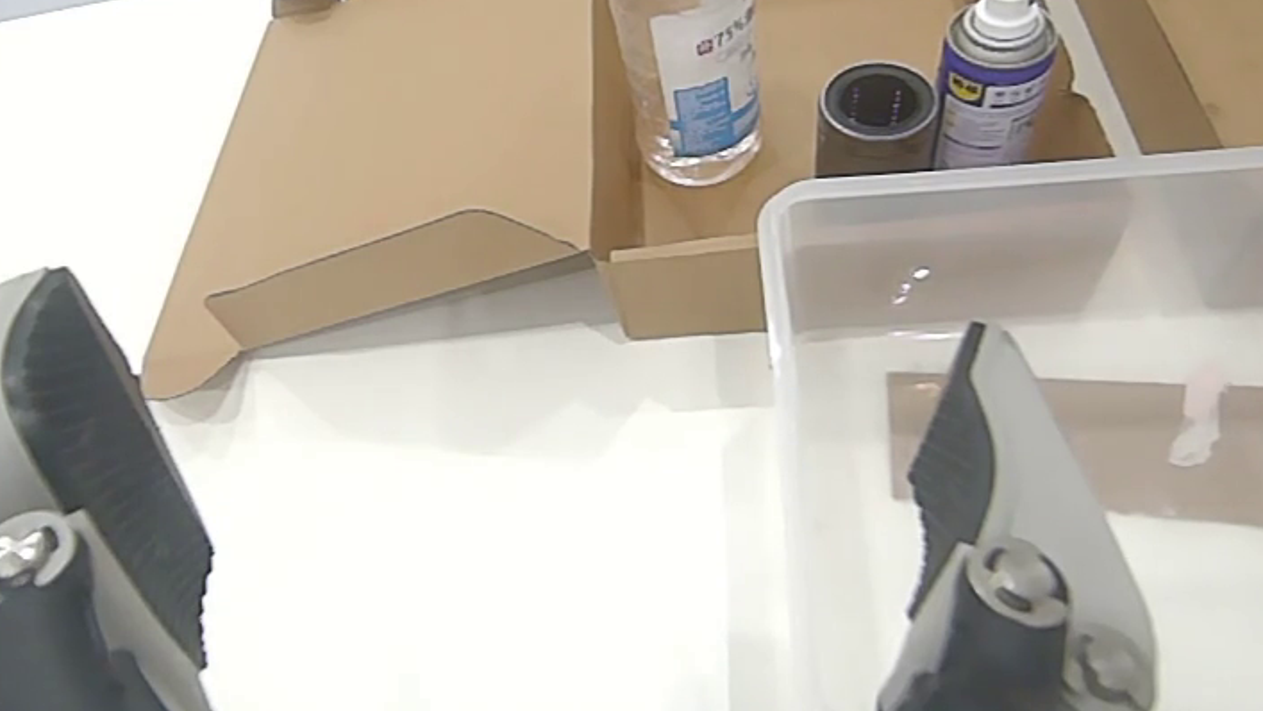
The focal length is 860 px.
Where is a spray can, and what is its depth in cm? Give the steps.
Location: (1001, 45)
Opposite edges: (941, 69), (1049, 74)
Size in pixels = sqrt((1049 - 941)^2 + (74 - 69)^2) = 108 px
True size ≈ 4.2 cm
Depth = focal length * true size / size in pixels = 860 * 4.2 / 108 = 33.4 cm
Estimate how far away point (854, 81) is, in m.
0.386
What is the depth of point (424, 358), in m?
0.440
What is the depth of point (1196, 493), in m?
0.319
